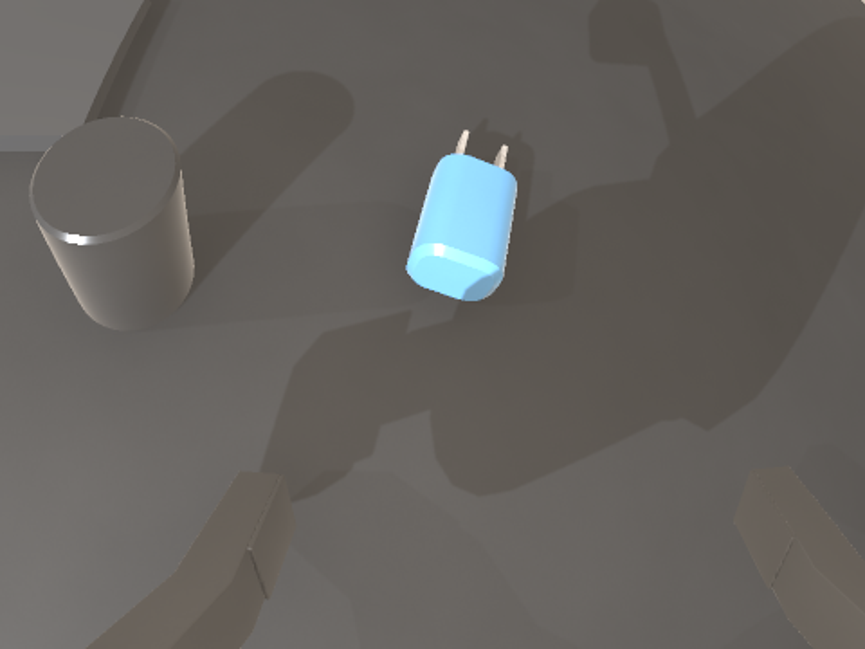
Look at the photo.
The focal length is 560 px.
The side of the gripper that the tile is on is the left.
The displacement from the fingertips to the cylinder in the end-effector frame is 0.074 m to the left, 0.057 m up and 0.003 m forward.
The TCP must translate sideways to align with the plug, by 0.013 m to the left.
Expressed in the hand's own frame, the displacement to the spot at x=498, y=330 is 0.003 m to the left, 0.013 m up and 0.056 m forward.
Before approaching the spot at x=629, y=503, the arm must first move 0.033 m to the right and 0.026 m down.
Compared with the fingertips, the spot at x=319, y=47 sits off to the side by 0.065 m to the left.
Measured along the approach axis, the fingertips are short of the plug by 0.053 m.
